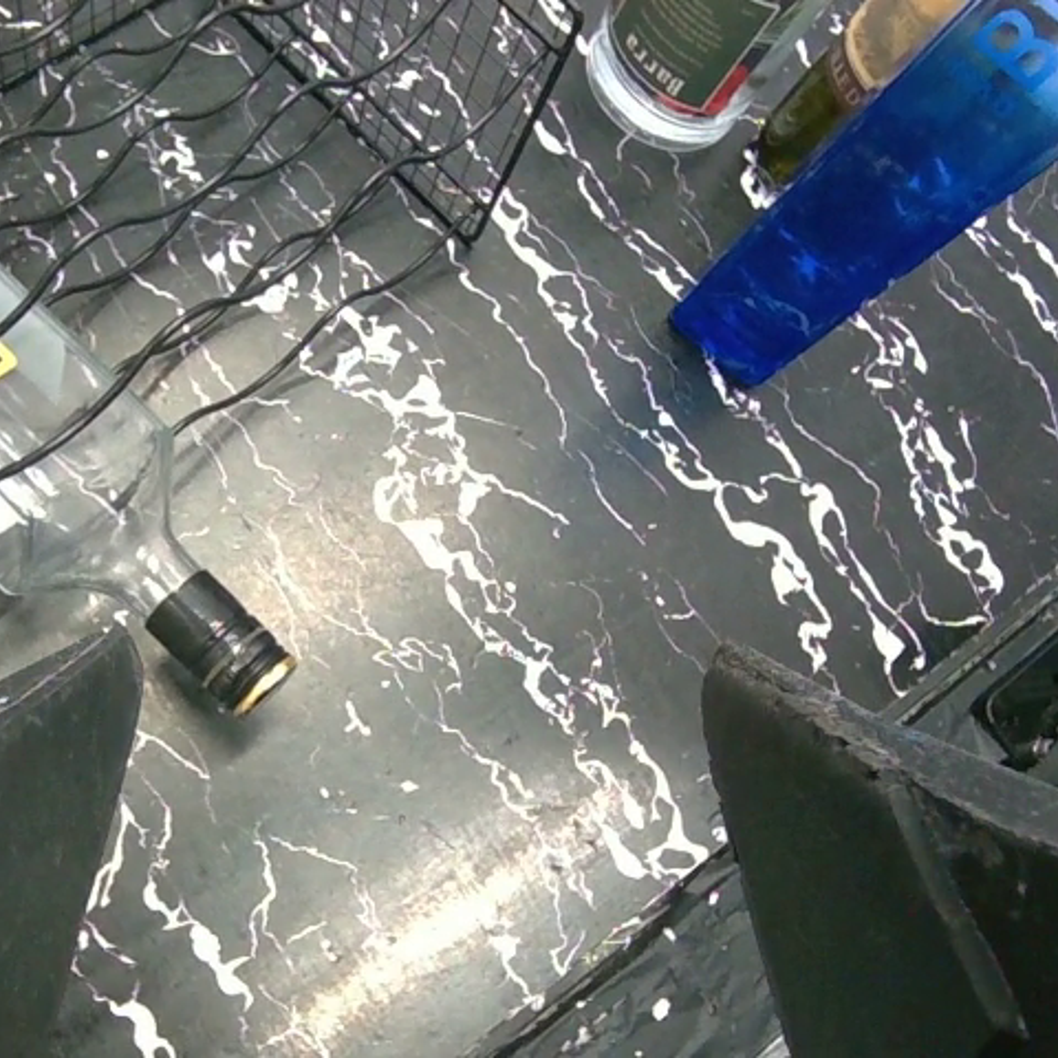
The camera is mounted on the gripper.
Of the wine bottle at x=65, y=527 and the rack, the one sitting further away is the rack.
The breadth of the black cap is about 0.026m.
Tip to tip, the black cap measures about 0.048m.
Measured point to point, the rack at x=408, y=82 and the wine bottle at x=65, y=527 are 0.313m apart.
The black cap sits 0.325m from the camera.
